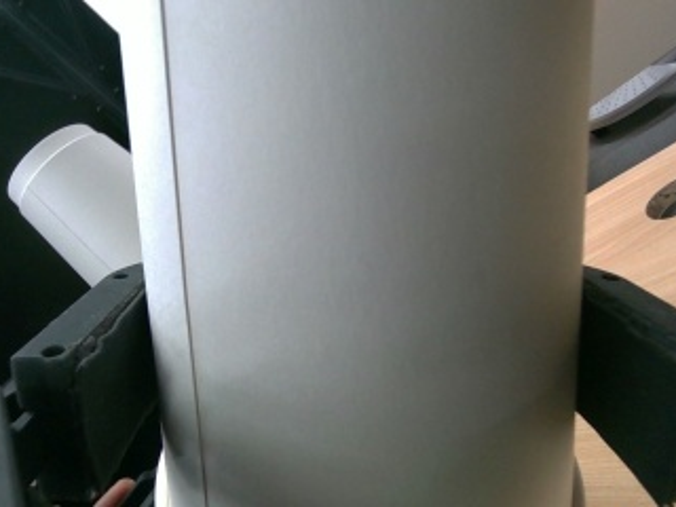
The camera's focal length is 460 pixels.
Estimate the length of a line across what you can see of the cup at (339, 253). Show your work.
True size ≈ 6.7 cm
Edge pixels: (144, 253), (579, 253)
Apparent size = 579 - 144 = 435 px
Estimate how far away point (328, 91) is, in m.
0.06
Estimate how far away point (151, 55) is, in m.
0.06
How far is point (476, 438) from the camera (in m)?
0.07
